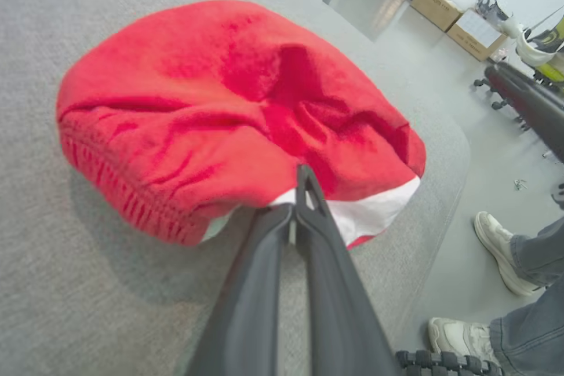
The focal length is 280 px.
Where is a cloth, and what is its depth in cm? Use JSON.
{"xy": [172, 153], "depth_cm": 9.7}
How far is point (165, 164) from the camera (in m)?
0.094
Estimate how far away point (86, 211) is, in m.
0.128
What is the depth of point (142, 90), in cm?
10.8
